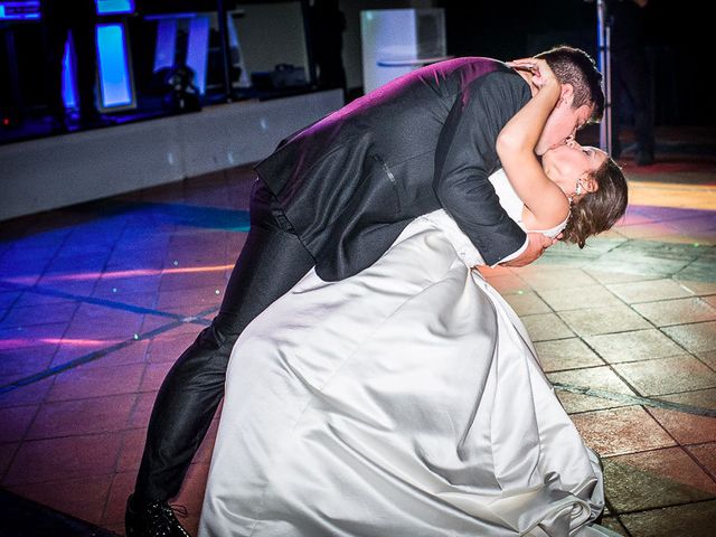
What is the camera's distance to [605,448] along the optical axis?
3.00 meters

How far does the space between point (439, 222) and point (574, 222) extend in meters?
0.46

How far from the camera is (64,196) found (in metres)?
8.24

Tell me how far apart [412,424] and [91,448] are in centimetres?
151

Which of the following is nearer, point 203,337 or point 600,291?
point 203,337

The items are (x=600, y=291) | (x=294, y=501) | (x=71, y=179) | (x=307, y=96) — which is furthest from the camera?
(x=307, y=96)

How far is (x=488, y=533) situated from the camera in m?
2.41

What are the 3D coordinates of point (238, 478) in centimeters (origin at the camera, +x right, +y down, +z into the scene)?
(-32, 56, 233)

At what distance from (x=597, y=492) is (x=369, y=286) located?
3.10ft

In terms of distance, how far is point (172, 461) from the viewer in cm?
250

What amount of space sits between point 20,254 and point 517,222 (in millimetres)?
4884

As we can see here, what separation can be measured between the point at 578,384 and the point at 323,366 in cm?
157

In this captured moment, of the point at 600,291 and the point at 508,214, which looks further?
the point at 600,291

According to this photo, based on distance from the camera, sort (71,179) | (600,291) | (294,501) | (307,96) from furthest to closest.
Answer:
(307,96), (71,179), (600,291), (294,501)

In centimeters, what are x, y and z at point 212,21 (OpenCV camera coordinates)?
(-215, -363, 1287)

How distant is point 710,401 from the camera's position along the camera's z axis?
10.9ft

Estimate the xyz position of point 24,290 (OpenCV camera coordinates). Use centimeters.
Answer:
(-211, 14, 552)

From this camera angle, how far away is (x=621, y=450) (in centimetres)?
298

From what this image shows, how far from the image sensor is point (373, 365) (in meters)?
2.34

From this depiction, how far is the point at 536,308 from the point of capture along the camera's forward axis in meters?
4.51

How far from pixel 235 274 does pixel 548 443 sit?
3.48ft

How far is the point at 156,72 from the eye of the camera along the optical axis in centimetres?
1173

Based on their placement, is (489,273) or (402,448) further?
(489,273)
